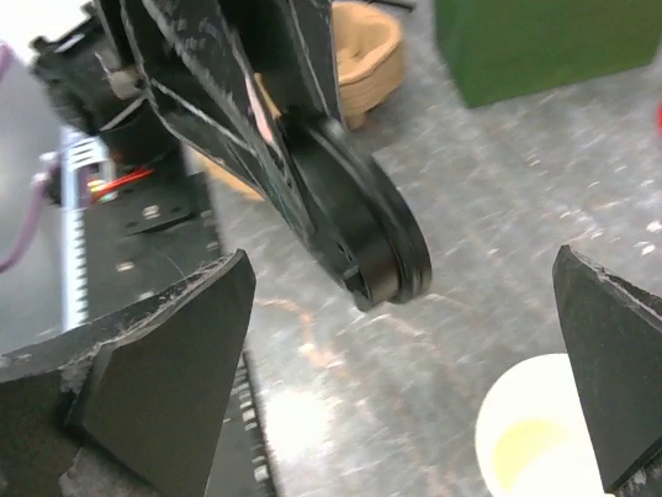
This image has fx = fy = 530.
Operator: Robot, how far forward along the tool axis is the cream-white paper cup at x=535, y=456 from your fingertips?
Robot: 0.4 inches
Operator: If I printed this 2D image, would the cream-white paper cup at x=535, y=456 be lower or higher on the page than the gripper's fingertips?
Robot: lower
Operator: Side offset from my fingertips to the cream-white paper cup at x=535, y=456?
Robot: 3.4 inches right
